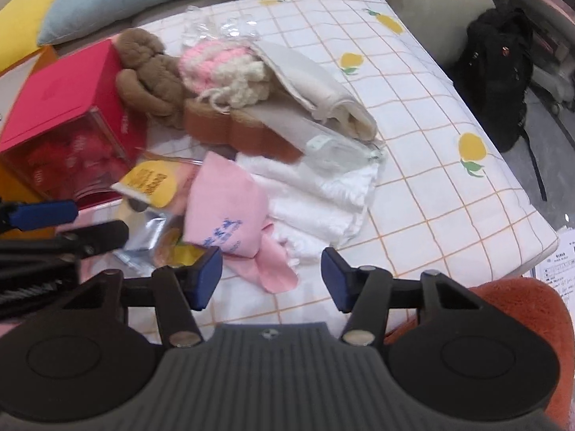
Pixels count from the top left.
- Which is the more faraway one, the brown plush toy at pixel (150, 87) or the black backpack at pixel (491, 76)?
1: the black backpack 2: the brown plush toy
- 1
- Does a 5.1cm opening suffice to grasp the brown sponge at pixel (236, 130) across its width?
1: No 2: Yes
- 2
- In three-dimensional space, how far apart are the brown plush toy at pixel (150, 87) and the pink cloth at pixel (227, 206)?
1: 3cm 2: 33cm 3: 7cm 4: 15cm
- 4
